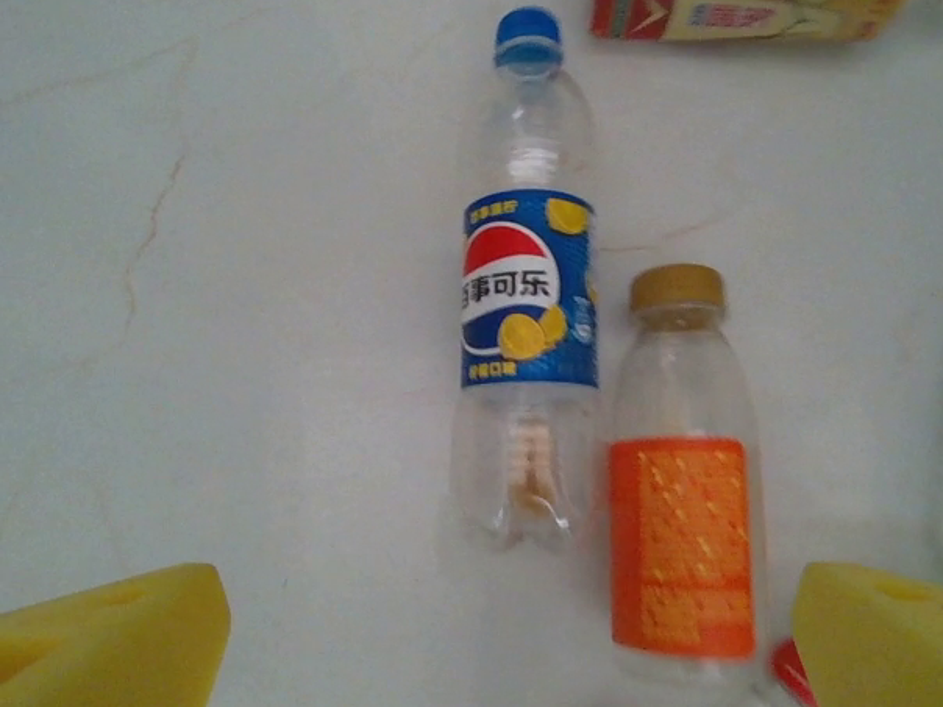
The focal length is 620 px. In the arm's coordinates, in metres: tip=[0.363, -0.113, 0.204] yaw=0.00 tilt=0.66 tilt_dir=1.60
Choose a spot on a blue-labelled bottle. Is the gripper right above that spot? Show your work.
Blue-labelled bottle: at (525, 451)
Where the gripper would land: (517, 537)
Error right in the picture ≈ 0.003 m
Error up in the picture ≈ 0.032 m
Picture right, in the arm's axes = (cos(yaw), sin(yaw)) = (cos(0.00), sin(0.00)) = (1.000, 0.000)
Picture up, in the arm's axes = (-sin(yaw), cos(yaw)) = (0.000, 1.000)
Move = error right × picture right + error up × picture up = 0.003 × (1.000, 0.000) + 0.032 × (0.000, 1.000) = (0.003, 0.032) m
Goal = tip + move = (0.363, -0.113) + (0.003, 0.032) = (0.366, -0.081) m
Length of the move = √(0.003² + 0.032²) = 0.032 m
Lined up (within 0.02 m)? 0.032 ≥ 0.02, so no
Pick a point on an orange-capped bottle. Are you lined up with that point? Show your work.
Orange-capped bottle: at (689, 557)
Where the gripper would land: (517, 537)
Error right in the picture ≈ 0.059 m
Error up in the picture ≈ -0.006 m
Picture right, in the arm's axes = (cos(yaw), sin(yaw)) = (cos(0.00), sin(0.00)) = (1.000, 0.000)
Picture up, in the arm's axes = (-sin(yaw), cos(yaw)) = (0.000, 1.000)
Move = error right × picture right + error up × picture up = 0.059 × (1.000, 0.000) + (-0.006) × (0.000, 1.000) = (0.059, -0.006) m
Goal = tip + move = (0.363, -0.113) + (0.059, -0.006) = (0.422, -0.119) m
Length of the move = √(0.059² + (-0.006)²) = 0.059 m
Lined up (within 0.02 m)? 0.059 ≥ 0.02, so no
